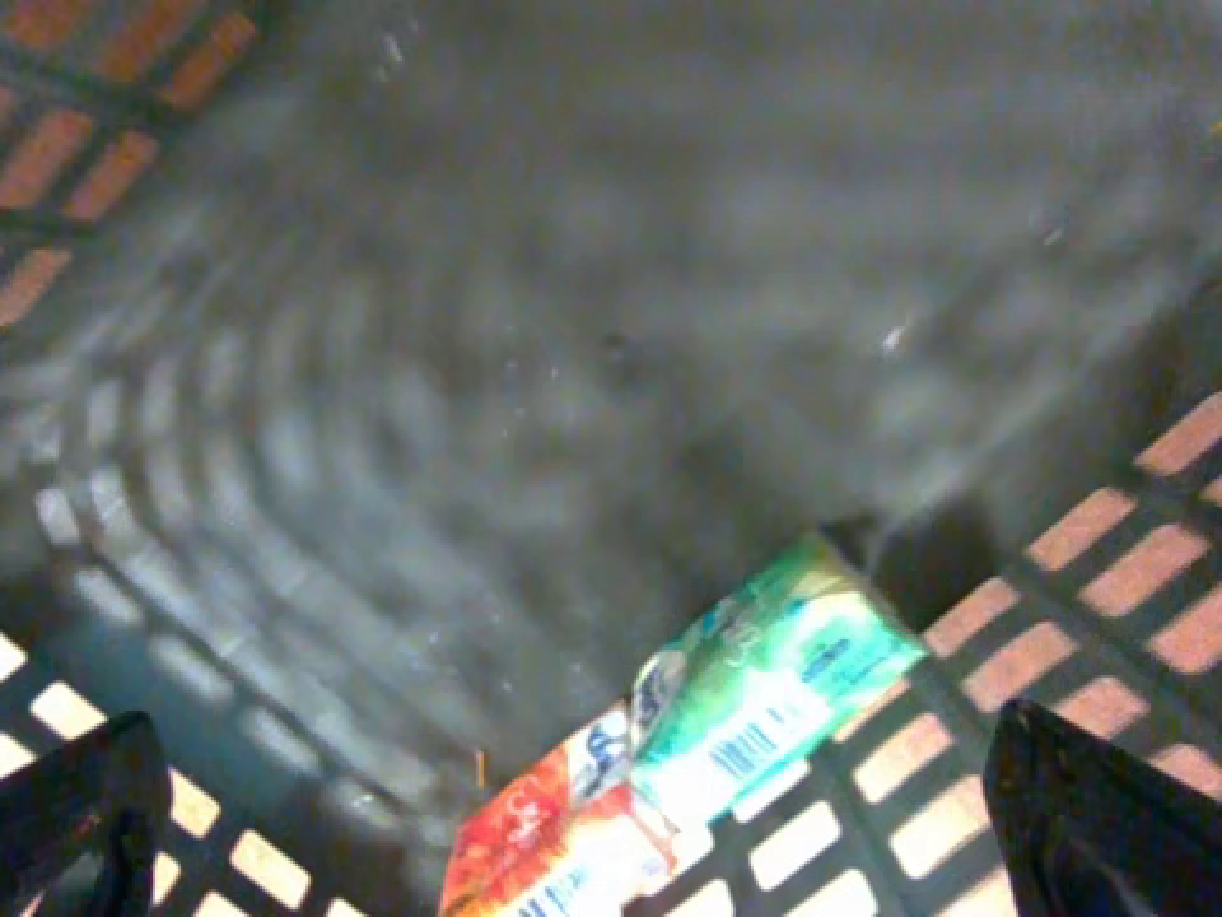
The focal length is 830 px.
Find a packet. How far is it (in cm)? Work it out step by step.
Pixel: (798, 650)
Endpoints: (631, 783), (873, 591)
Apparent span = sqrt((873 - 631)**2 + (783 - 591)**2) = 309 px
True span ~ 7.7 cm
Distance = focal length * true span / apparent span = 830 * 7.7 / 309 = 20.7 cm
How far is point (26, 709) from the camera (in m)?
0.223
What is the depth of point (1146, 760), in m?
0.162
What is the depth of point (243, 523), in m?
0.243
